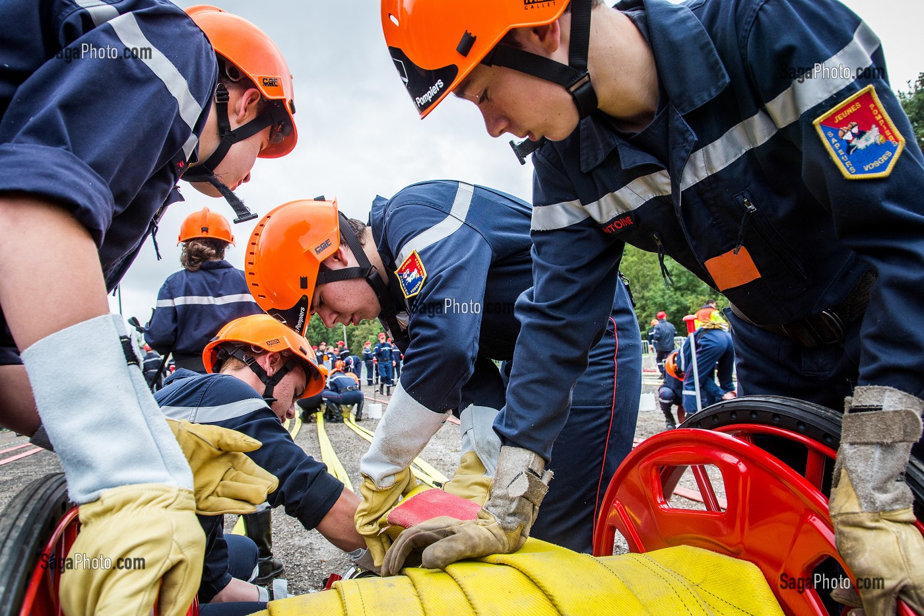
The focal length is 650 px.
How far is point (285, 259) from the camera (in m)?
1.466
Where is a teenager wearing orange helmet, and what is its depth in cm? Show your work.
Location: (450, 341)
Edges: (289, 203), (605, 486)
Size in the image = √((605 - 289)² + (486 - 203)²) = 424 px
Real size ≈ 81.0 cm
Depth = focal length × real size / size in the image = 650 × 81.0 / 424 = 124.2 cm
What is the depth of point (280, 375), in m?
1.572
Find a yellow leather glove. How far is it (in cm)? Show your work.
Location: (489, 521)
Edges: (383, 576), (550, 473)
Size in the image = √((550 - 383)² + (576 - 473)²) = 196 px
Real size ≈ 26.7 cm
Depth = focal length × real size / size in the image = 650 × 26.7 / 196 = 88.5 cm
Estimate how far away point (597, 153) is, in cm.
91.5
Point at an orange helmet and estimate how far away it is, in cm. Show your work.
Location: (291, 257)
Edges: (272, 315), (309, 200)
Size in the image = √((309 - 272)² + (315 - 200)²) = 121 px
Real size ≈ 27.4 cm
Depth = focal length × real size / size in the image = 650 × 27.4 / 121 = 147.2 cm
